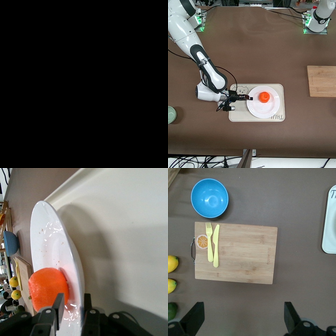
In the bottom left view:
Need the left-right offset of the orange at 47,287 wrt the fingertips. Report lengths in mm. Maybe 41 mm left.
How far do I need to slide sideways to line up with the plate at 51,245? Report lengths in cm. I'd say 5.0 cm left.
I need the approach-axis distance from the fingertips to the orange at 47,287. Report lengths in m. Something like 0.035 m.
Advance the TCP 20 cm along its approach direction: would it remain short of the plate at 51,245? No
